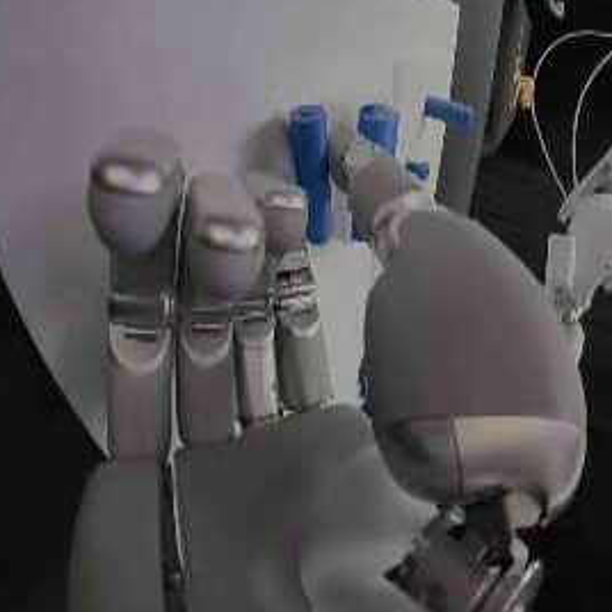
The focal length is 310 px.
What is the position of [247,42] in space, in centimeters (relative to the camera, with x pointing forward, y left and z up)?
(10.1, 2.5, 8.2)

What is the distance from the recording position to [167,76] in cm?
8.6

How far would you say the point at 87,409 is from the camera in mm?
109

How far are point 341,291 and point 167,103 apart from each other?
167 mm

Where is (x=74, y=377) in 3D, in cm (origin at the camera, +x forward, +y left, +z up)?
(10.1, 8.9, -2.6)

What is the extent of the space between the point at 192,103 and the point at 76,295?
69 mm

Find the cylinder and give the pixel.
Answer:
[309, 167]

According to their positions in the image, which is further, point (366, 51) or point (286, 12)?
point (366, 51)

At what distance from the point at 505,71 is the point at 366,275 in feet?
4.342

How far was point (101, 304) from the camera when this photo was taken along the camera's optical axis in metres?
0.101

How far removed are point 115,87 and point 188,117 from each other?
0.029 metres

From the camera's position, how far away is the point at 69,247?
0.085 meters

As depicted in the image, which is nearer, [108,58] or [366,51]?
[108,58]

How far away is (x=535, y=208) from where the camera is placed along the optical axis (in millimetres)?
1573

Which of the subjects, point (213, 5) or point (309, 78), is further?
point (309, 78)

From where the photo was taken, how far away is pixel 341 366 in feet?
0.944

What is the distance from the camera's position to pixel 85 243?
0.290 ft

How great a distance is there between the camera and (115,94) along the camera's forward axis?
76 mm
